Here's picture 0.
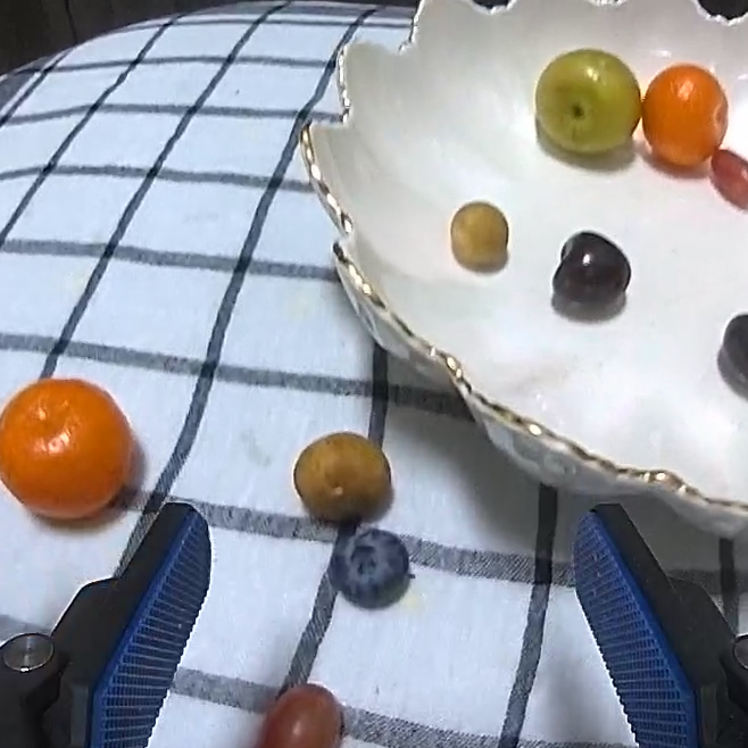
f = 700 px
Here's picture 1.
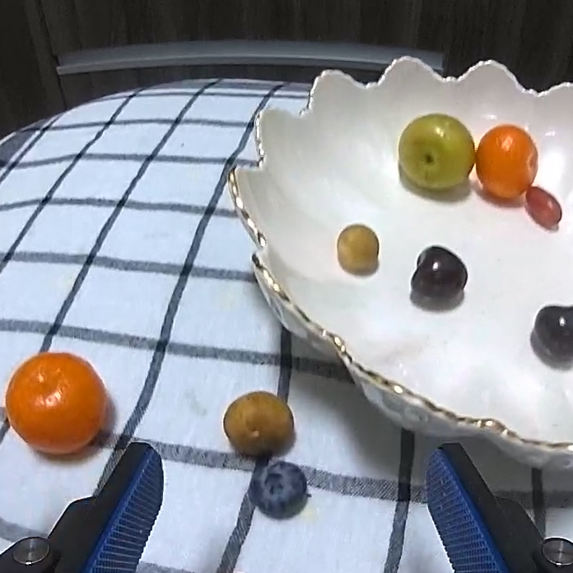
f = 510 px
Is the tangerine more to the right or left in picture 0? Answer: left
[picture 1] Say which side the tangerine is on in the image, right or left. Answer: left
